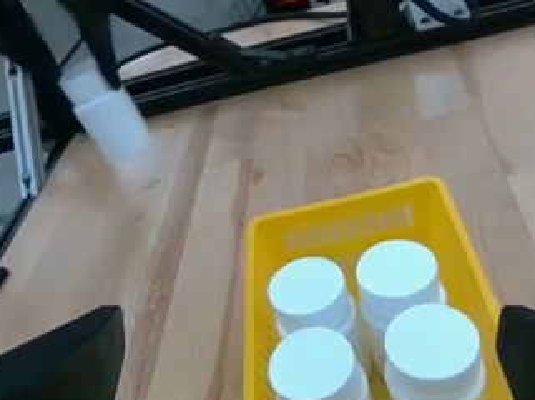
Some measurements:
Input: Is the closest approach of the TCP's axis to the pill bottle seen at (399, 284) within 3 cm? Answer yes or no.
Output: No.
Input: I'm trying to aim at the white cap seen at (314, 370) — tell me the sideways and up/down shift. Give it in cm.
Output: The offset is 1.3 cm right and 6.9 cm down.
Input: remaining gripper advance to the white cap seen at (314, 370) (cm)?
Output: Approximately 8.5 cm.
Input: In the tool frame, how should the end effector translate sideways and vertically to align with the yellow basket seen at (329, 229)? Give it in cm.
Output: The sideways and vertical offset from the gripper's axis to the yellow basket seen at (329, 229) is 3.2 cm right and 5.1 cm down.
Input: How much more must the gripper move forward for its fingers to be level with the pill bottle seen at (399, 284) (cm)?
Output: 11.5 cm forward.
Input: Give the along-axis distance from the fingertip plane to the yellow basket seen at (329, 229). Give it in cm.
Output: The yellow basket seen at (329, 229): 19.7 cm.
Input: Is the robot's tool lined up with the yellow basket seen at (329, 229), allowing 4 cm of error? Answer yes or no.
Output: No.
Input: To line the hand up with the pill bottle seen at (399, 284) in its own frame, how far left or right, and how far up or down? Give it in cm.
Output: The in-plane displacement from the gripper axis to the pill bottle seen at (399, 284) amounts to 5.1 cm right and 4.6 cm down.
